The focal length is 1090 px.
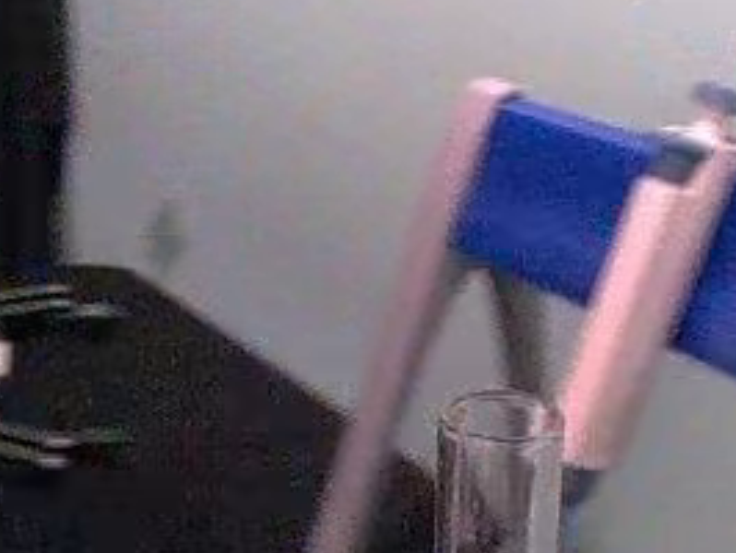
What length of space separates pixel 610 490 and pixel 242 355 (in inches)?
14.04

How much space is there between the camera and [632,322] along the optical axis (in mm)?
355

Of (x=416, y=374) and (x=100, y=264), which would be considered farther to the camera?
(x=100, y=264)

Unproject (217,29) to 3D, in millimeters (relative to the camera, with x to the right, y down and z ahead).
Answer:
(-114, -189, 842)

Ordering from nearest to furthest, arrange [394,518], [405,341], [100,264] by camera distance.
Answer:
[405,341]
[394,518]
[100,264]

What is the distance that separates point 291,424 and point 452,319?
0.149 m

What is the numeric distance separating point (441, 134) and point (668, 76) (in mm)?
172

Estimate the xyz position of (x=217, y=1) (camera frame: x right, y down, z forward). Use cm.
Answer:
(-11.3, -20.8, 83.6)

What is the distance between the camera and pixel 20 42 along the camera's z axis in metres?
1.043

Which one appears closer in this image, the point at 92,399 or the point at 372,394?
the point at 372,394

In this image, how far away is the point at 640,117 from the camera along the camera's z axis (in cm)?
53.0

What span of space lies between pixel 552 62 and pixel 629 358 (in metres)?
0.255

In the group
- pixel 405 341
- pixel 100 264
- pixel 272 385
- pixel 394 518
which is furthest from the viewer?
pixel 100 264

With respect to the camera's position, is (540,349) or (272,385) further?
(272,385)

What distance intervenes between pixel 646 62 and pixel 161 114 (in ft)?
1.685

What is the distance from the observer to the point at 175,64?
90.2cm

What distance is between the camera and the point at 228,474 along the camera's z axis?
671mm

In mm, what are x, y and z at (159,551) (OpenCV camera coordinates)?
(-111, 147, 587)

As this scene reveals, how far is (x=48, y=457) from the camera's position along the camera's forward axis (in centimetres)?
44.9

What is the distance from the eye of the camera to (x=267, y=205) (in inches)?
32.25

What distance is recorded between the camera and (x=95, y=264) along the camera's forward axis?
108.5 centimetres

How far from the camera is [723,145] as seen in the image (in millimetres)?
348

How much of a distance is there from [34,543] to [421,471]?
237 mm
